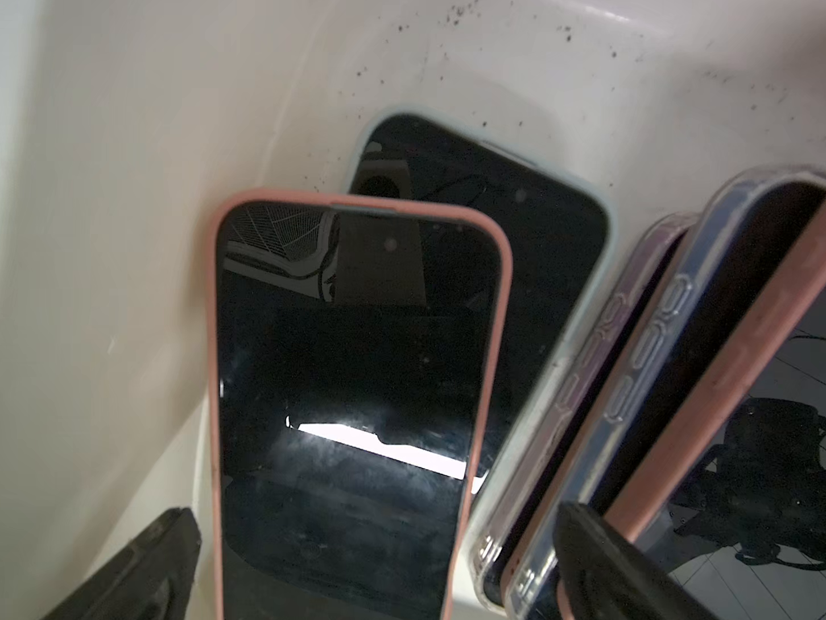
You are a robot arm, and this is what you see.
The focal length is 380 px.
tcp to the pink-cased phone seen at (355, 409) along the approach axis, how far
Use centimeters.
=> 2.5
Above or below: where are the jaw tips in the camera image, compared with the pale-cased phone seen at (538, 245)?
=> below
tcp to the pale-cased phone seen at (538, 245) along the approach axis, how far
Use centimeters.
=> 4.0
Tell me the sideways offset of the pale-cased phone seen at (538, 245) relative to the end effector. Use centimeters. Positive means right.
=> 5.0
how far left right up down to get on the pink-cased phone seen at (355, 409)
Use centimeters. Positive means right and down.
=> [-0.1, -1.1]
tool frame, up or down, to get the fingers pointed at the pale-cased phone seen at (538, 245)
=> up
